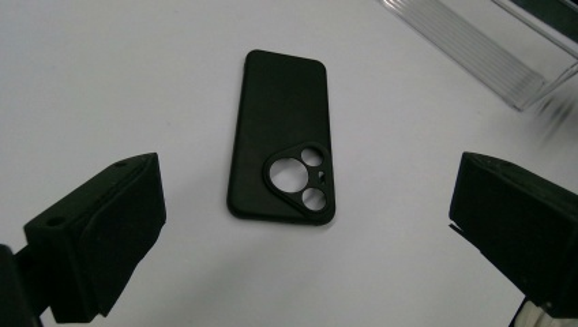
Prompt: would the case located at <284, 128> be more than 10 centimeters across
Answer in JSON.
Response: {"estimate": false}

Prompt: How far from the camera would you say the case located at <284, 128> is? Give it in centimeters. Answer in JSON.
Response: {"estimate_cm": 23.8}

